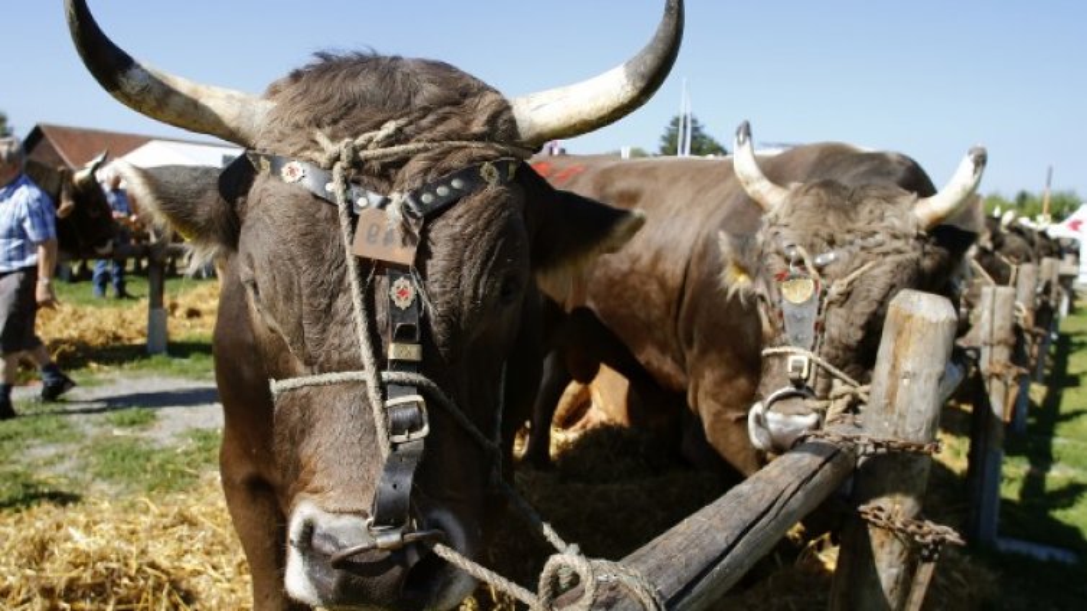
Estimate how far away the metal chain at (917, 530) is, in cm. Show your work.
Edge pixels: (862, 505), (963, 546)
Physical size ~ 31.5 cm
Size in pixels = sqrt((963 - 862)**2 + (546 - 505)**2) = 109 px
Focal length ~ 820 px
Depth = focal length * physical size / size in pixels = 820 * 31.5 / 109 = 237.0 cm
